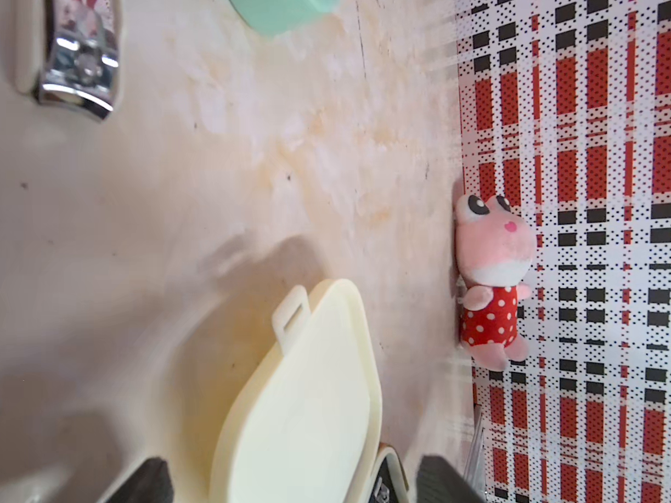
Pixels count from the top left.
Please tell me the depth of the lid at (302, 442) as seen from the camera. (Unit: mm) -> 140 mm
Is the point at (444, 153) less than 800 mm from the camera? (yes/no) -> Yes
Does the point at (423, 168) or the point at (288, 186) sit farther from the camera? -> The point at (423, 168)
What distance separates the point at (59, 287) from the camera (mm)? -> 78 mm
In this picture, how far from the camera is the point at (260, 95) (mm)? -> 148 mm
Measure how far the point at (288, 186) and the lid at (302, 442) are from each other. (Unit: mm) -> 99 mm
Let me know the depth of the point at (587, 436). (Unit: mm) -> 624 mm
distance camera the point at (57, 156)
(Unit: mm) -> 79 mm
